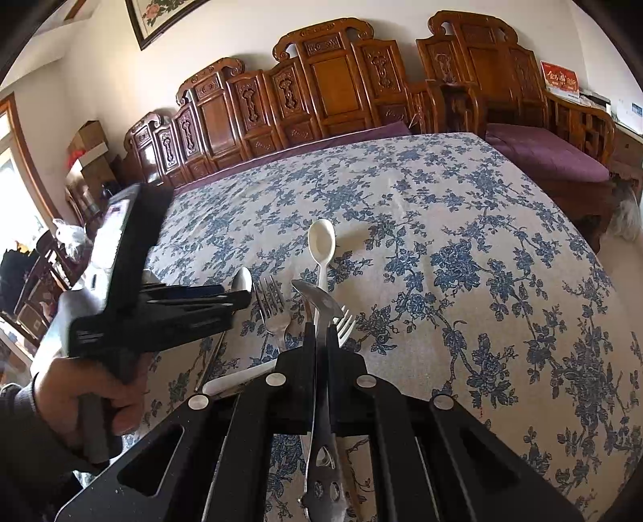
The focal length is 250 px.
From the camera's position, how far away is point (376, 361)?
171 millimetres

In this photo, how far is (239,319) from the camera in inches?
9.53

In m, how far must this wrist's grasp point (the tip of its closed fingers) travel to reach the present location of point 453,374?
0.10

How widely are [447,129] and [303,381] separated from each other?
733mm

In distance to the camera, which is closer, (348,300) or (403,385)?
(403,385)

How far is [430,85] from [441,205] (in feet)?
1.59

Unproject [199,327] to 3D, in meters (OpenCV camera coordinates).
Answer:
(-0.079, 0.037, 0.146)

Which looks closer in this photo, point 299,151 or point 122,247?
point 122,247

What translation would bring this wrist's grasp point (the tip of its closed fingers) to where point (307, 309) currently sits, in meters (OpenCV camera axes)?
(-0.013, -0.002, 0.093)

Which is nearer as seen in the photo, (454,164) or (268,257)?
(268,257)

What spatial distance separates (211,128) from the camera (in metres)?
1.20

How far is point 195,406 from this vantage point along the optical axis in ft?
0.20

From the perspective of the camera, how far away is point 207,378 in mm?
198

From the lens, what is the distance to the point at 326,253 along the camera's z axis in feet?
0.89

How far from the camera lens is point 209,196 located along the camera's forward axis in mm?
587

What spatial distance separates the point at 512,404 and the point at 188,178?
178.9 cm

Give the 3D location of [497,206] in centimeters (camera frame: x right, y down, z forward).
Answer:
(22.8, -8.3, 25.1)

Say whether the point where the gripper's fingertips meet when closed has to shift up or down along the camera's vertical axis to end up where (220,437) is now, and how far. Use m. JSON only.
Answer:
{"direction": "down", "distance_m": 0.018}

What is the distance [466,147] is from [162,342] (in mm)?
575

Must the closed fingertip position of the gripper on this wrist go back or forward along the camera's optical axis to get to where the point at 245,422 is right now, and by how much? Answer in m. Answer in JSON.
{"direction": "back", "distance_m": 0.072}

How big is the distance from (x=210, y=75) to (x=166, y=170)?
748mm

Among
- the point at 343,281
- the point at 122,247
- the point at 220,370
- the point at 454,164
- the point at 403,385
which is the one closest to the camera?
the point at 122,247

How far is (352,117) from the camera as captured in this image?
1029mm

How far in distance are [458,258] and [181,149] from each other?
1.70 meters

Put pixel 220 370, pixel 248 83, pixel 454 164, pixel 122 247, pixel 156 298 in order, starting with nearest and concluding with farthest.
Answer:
1. pixel 122 247
2. pixel 156 298
3. pixel 220 370
4. pixel 454 164
5. pixel 248 83

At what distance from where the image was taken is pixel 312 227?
0.29 metres

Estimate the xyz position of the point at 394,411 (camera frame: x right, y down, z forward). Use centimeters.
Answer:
(2.2, 4.2, 6.2)
